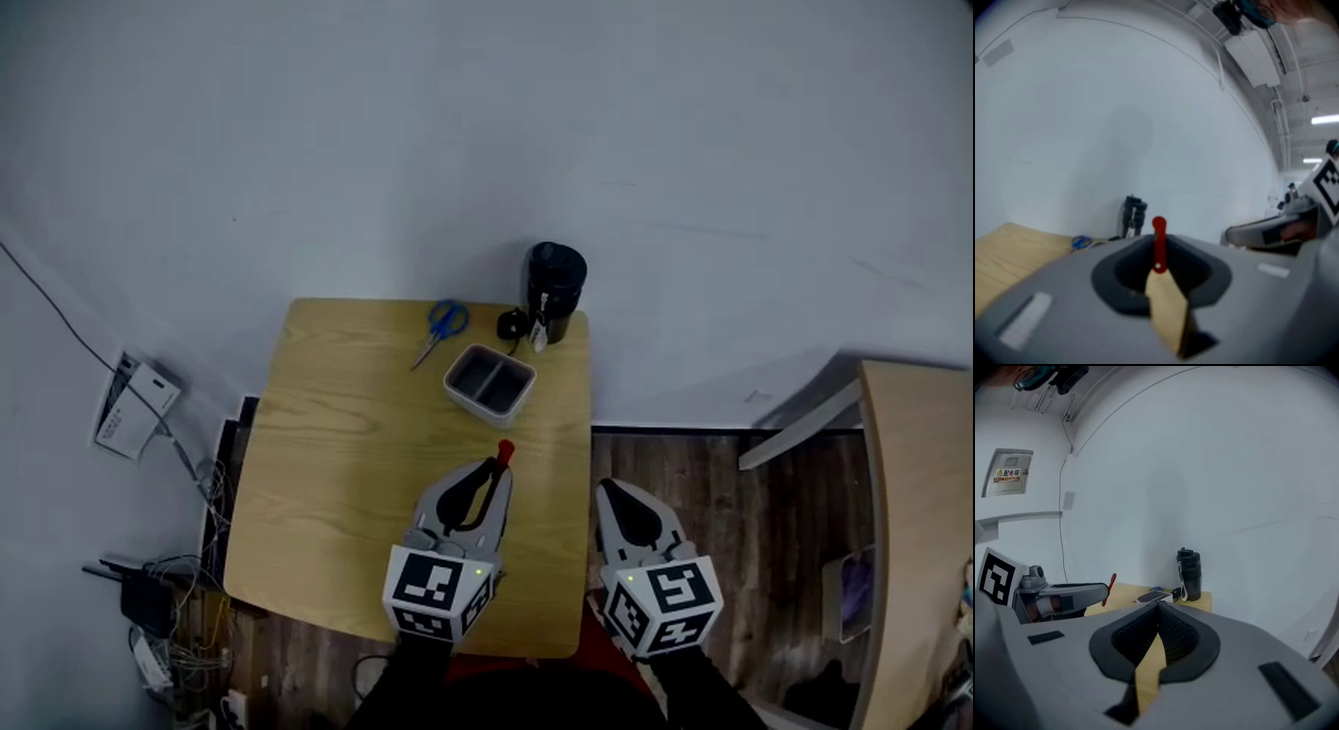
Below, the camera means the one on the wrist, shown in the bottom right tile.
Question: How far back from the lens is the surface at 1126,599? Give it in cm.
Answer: 48.0 centimeters

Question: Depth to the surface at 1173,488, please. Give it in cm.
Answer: 41.6 centimeters

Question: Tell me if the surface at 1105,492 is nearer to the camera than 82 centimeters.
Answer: Yes

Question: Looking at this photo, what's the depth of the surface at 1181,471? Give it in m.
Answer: 0.388 meters

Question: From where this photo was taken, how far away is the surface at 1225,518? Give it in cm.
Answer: 34.1 centimeters

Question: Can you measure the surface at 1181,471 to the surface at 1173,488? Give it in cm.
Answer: 7.7 centimeters

